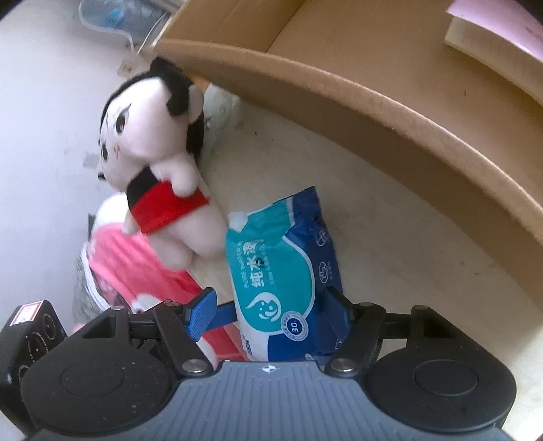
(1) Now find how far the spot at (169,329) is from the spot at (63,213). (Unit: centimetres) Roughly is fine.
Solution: 133cm
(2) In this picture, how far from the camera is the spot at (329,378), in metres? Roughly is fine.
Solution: 0.05m
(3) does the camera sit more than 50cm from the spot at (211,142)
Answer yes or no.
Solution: no
